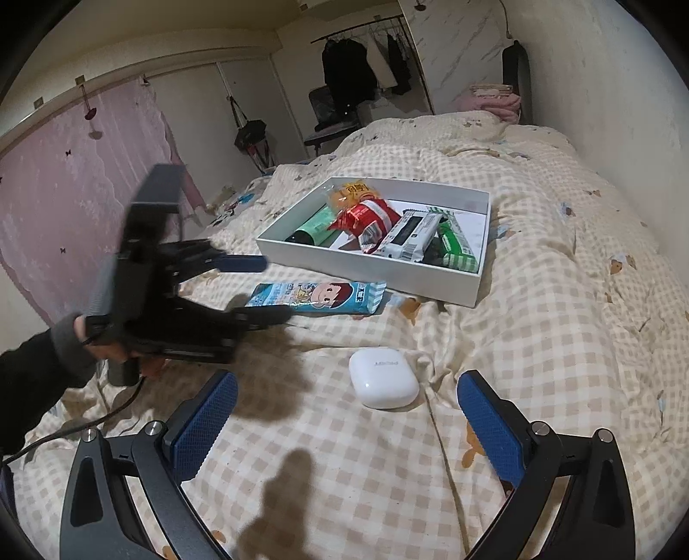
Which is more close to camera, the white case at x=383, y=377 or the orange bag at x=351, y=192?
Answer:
The white case.
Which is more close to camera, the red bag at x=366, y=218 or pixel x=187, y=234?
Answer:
The red bag at x=366, y=218.
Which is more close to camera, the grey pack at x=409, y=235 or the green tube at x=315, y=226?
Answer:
The grey pack.
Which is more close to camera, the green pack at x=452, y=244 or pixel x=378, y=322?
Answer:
Pixel x=378, y=322.
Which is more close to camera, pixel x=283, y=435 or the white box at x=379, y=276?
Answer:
Pixel x=283, y=435.
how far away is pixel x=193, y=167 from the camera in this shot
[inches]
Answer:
About 60.7 in.
